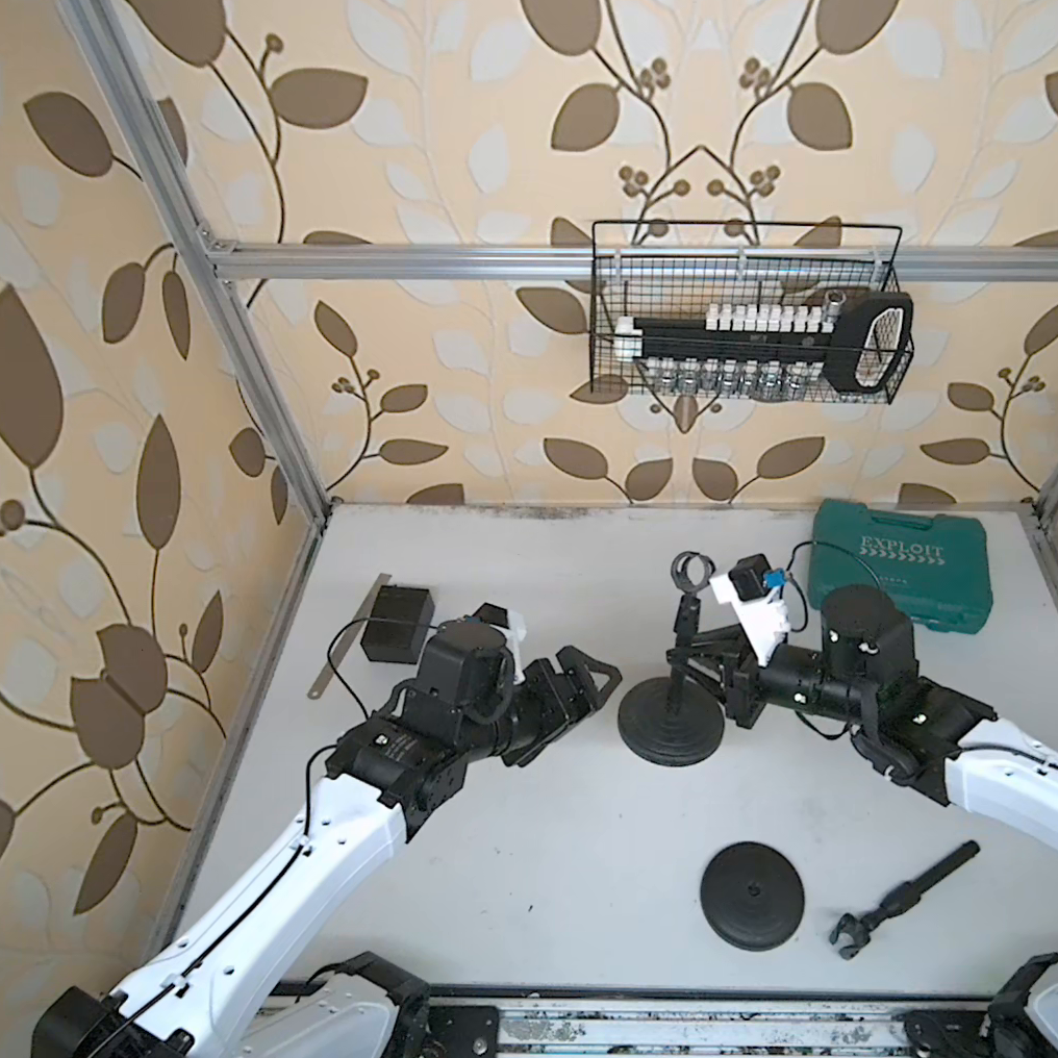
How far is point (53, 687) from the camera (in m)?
0.719
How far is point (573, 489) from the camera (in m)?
1.240
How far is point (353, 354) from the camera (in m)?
1.051
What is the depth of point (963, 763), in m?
0.555
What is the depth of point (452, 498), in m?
1.252
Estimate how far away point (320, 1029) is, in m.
0.565
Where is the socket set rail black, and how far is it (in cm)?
(730, 349), 86.0 cm
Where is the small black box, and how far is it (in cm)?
(397, 610), 106.1 cm
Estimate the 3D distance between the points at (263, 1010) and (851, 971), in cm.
58.6
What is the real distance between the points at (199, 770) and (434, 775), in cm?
57.0
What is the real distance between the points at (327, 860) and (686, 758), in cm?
36.4
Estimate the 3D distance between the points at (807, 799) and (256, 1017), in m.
0.640
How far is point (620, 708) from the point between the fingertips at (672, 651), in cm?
9.9
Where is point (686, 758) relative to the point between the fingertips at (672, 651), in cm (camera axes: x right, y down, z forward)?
1.5, 10.6, 0.7
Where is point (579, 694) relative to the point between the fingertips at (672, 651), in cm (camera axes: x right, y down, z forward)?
-8.6, 3.3, -6.0
